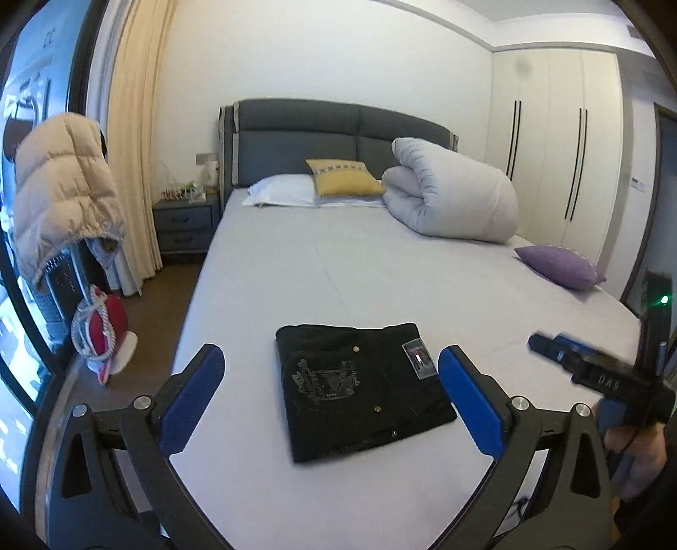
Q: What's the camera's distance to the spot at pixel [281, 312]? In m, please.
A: 0.56 metres
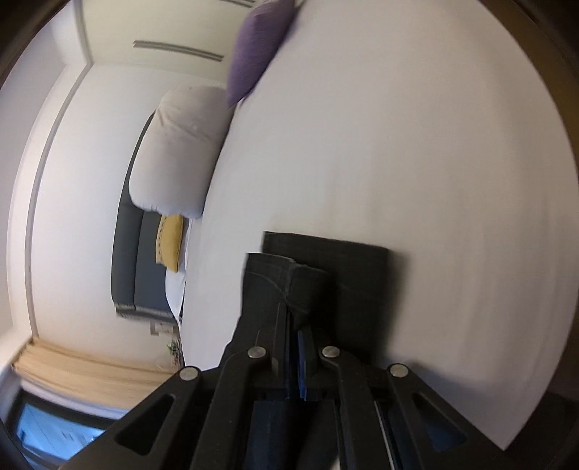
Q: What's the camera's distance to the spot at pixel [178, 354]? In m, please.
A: 1.72 metres
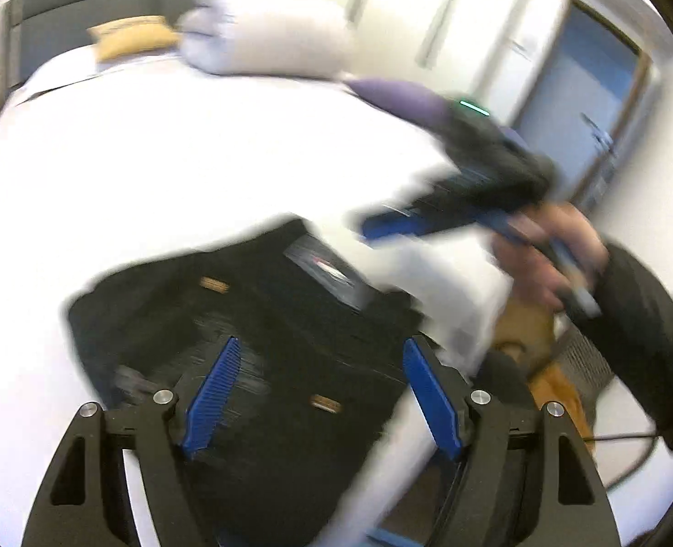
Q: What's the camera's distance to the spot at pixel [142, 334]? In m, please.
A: 0.18 metres
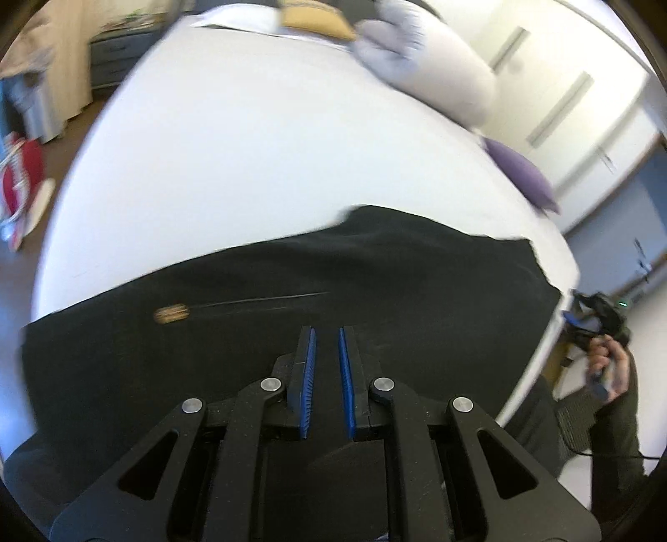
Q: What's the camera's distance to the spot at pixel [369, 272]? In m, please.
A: 0.25 metres
